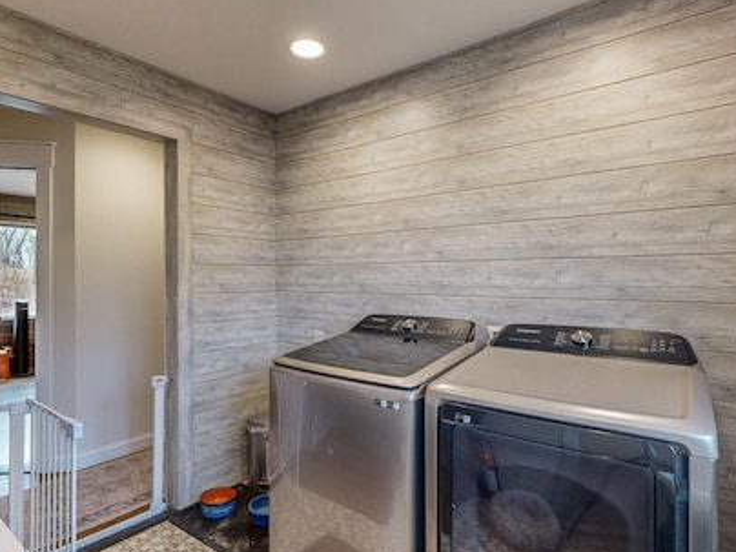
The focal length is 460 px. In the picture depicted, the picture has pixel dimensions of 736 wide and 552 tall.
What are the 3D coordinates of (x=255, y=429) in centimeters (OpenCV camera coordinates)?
(-69, 93, 275)

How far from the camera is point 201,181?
2.56 m

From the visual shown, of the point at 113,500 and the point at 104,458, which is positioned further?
the point at 104,458

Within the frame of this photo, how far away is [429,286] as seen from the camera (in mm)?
2313

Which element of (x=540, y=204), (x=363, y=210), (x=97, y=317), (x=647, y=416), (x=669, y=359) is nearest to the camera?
(x=647, y=416)

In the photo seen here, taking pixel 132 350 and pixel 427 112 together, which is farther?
pixel 132 350

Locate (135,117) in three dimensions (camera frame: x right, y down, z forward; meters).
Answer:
(-1.17, -0.79, 2.25)

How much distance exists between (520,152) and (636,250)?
24.4 inches

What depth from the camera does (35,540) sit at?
1855mm

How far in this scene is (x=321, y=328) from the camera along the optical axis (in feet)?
9.08

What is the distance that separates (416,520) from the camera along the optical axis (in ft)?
4.91

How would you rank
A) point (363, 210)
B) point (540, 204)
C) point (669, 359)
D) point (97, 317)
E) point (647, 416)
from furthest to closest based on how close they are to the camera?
point (97, 317) → point (363, 210) → point (540, 204) → point (669, 359) → point (647, 416)

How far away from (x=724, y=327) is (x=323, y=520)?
1553mm

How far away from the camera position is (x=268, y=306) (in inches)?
116

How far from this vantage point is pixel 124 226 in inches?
129

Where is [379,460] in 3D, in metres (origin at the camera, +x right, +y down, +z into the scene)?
(0.03, 0.62, 1.55)

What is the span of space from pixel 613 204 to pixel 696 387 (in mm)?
757

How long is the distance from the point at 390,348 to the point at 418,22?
1392mm

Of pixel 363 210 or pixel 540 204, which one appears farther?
pixel 363 210

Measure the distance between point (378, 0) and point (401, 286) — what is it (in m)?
1.29

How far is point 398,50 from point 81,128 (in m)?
2.21

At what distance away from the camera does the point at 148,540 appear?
225 cm

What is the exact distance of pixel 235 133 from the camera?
2.76 m
